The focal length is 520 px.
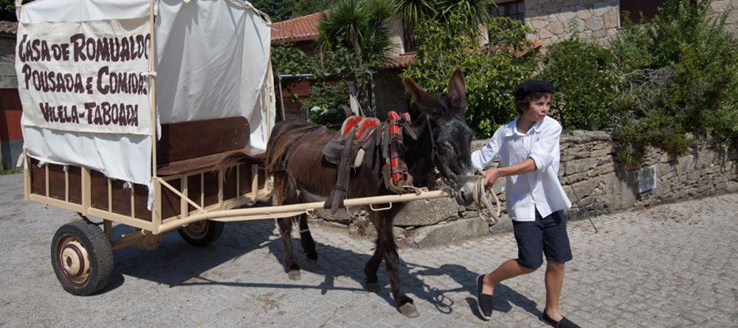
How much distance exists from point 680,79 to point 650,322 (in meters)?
5.44

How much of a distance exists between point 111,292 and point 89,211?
773 mm

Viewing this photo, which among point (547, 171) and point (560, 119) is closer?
point (547, 171)

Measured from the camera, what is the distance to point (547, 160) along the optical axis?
360 centimetres

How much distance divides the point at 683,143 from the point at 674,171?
1.76 ft

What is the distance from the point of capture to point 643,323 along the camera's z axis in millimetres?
4027

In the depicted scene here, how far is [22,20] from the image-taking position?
15.2 feet

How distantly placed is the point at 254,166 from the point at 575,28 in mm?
7753

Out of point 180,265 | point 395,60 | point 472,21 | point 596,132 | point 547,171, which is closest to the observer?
point 547,171

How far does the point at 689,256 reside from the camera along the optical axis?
5656 mm

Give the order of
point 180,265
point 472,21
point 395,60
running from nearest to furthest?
point 180,265 < point 472,21 < point 395,60

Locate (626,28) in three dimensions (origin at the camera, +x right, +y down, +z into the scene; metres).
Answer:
(4.86, -2.56, 9.85)

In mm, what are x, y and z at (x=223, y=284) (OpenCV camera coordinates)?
(-1392, 1146, 4977)

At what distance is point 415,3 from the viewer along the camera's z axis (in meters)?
10.2

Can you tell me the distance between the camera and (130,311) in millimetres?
4379

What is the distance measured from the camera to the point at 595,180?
735 centimetres

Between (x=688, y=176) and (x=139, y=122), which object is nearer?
(x=139, y=122)

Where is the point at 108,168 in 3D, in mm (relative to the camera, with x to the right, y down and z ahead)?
(-2171, 34, 4336)

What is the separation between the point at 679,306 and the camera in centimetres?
434

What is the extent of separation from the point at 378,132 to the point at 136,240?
260 centimetres

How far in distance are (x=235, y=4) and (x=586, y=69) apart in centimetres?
544

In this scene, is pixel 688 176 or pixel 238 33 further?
pixel 688 176

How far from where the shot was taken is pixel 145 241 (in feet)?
16.2
